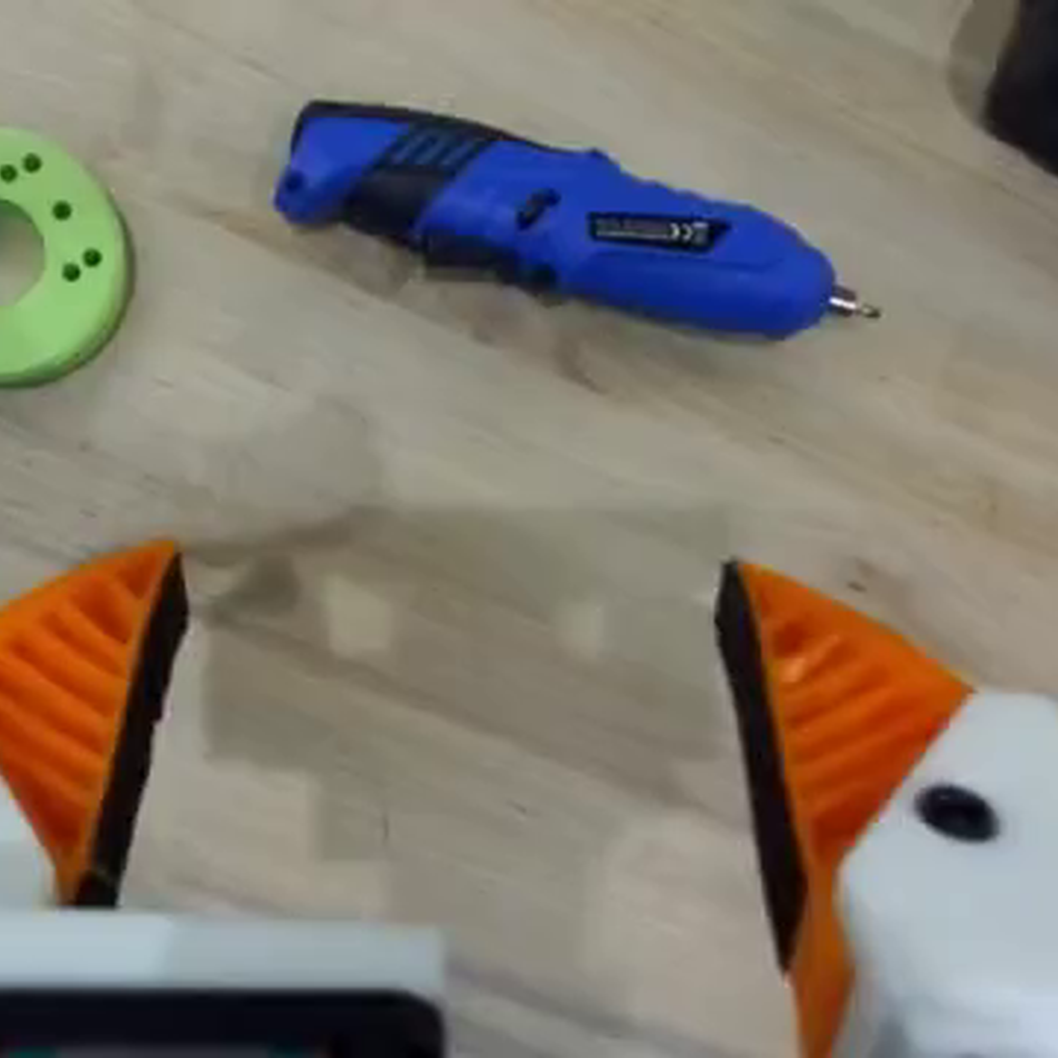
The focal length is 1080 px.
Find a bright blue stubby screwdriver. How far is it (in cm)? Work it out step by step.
Pixel: (530, 210)
Endpoints: (291, 157), (835, 281)
Apparent span = sqrt((835 - 291)^2 + (281 - 157)^2) = 558 px
Physical span ≈ 19.8 cm
Depth = focal length * physical span / apparent span = 1080 * 19.8 / 558 = 38.3 cm
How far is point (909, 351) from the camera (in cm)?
43.2
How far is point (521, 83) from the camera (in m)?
0.41
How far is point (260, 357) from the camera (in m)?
0.40
